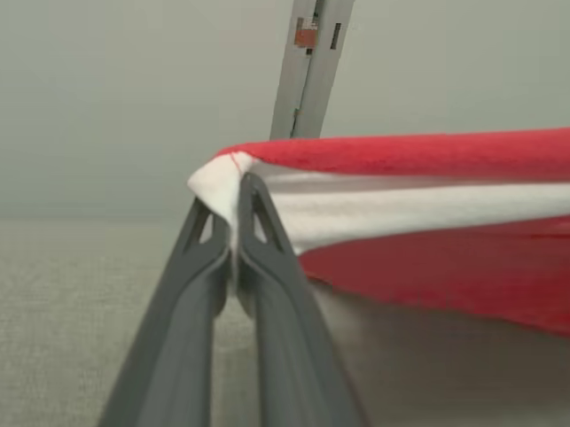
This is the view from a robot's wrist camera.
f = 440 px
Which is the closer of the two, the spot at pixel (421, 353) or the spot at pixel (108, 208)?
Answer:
The spot at pixel (421, 353) is closest.
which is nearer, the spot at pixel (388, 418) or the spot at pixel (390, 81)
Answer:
The spot at pixel (388, 418) is in front.
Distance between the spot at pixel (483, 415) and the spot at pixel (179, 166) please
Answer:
Roughly 463 millimetres in a straight line.
